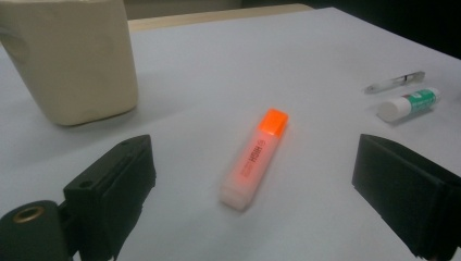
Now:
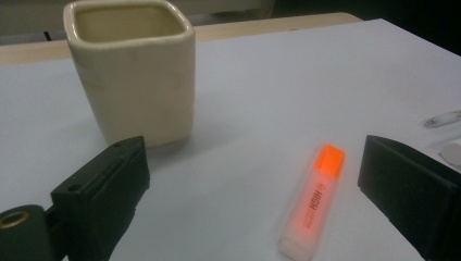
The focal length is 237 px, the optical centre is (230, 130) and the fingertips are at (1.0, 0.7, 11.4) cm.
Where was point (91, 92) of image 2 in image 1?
[17, 57]
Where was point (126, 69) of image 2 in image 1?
[49, 28]
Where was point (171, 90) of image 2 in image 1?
[104, 56]
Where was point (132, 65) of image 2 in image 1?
[55, 25]
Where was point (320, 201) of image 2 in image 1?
[259, 155]
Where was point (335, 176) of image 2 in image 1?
[276, 134]
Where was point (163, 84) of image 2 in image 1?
[94, 48]
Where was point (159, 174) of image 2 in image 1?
[103, 143]
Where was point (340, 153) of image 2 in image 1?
[283, 115]
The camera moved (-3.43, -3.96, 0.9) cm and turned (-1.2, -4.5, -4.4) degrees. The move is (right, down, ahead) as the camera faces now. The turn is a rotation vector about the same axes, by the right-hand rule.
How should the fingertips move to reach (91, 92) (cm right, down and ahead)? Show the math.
In image 1: (17, 57)
Lens distortion: small
Without the rotation = (17, 57) rotated by (1.2, 4.5, 4.4) degrees = (53, 42)
Disparity in y = 42 − 92 = -50 px
Pixels from centre = 42 − 130 = -88 px
Depth = (focal length × move down − pixels from centre × move ahead) ÷ disparity = (237 × (-3.96) − (-88) × 0.9) ÷ (-50) = (-938.52 − (-79.2)) ÷ (-50) = -859.32 ÷ (-50) = 17.2 cm
Right of the camera = (x − centre x) × depth ÷ focal length = (91 − 230) × 17.2 ÷ 237 = -10.1 cm
Down from the camera = (y − centre y) × depth ÷ focal length = (92 − 130) × 17.2 ÷ 237 = -2.8 cm
Offset = (right, down, depth) − fingertips = (-10.1, -2.8, 17.2) − (1.0, 0.7, 11.4) = (-11.1, -3.5, 5.8) cm
Would the fingertips close on that exact spot? no
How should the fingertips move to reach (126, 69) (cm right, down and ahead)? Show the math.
In image 1: (49, 28)
Lens distortion: small
Without the rotation = (49, 28) rotated by (1.2, 4.5, 4.4) degrees = (83, 15)
Disparity in y = 15 − 69 = -54 px
Pixels from centre = 15 − 130 = -115 px
Depth = (focal length × move down − pixels from centre × move ahead) ÷ disparity = (237 × (-3.96) − (-115) × 0.9) ÷ (-54) = (-938.52 − (-103.5)) ÷ (-54) = -835.02 ÷ (-54) = 15.5 cm
Right of the camera = (x − centre x) × depth ÷ focal length = (126 − 230) × 15.5 ÷ 237 = -6.8 cm
Down from the camera = (y − centre y) × depth ÷ focal length = (69 − 130) × 15.5 ÷ 237 = -4.0 cm
Offset = (right, down, depth) − fingertips = (-6.8, -4.0, 15.5) − (1.0, 0.7, 11.4) = (-7.8, -4.7, 4.1) cm
Would the fingertips close on that exact spot? no
